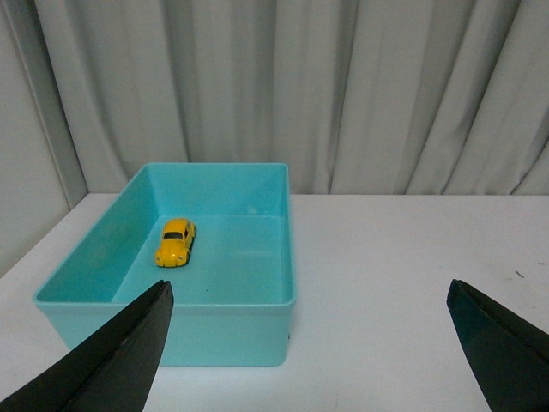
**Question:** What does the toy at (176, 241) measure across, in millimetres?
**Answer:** approximately 43 mm

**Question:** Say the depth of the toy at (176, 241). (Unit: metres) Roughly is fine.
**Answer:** approximately 0.49 m

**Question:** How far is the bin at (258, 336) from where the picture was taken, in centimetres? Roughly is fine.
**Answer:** approximately 33 cm

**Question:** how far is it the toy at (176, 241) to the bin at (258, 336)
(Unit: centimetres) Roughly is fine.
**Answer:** approximately 21 cm

